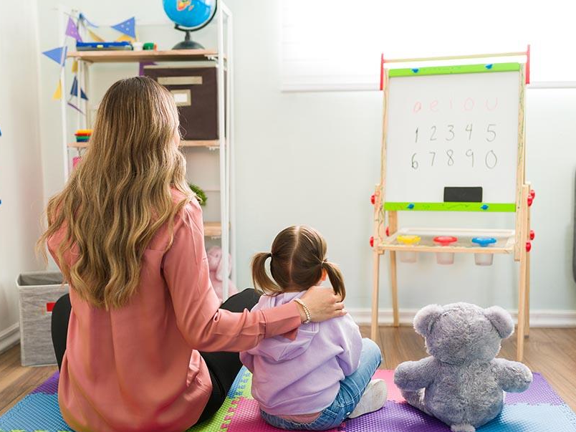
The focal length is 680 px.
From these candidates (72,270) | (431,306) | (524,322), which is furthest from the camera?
(524,322)

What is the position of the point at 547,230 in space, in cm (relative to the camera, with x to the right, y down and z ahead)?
(118, 7, 313)

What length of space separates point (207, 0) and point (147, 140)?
4.87ft

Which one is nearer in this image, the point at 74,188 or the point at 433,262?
the point at 74,188

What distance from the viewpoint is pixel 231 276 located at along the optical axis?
316 centimetres

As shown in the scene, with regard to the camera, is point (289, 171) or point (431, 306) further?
point (289, 171)

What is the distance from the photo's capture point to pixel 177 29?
2.96 metres

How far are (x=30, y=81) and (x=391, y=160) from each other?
1674 mm

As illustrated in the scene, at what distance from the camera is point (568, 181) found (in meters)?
3.10

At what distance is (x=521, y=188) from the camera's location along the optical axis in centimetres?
266

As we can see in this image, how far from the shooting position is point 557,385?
229 cm

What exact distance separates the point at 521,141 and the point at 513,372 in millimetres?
1119

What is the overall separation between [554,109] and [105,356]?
2.31 metres

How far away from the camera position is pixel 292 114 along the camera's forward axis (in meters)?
3.17

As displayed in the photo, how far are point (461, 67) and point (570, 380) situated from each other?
124 centimetres

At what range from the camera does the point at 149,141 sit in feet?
5.23

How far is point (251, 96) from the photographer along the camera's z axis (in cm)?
317

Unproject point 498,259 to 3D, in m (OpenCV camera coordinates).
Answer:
(0.97, 0.20, 3.15)

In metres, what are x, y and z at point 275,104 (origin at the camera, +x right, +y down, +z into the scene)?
(-0.06, -0.52, 3.16)

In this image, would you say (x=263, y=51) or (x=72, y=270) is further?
(x=263, y=51)

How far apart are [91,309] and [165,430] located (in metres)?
0.38

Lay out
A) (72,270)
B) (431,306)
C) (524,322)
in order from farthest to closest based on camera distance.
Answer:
(524,322), (431,306), (72,270)

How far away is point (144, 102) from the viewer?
1599 mm
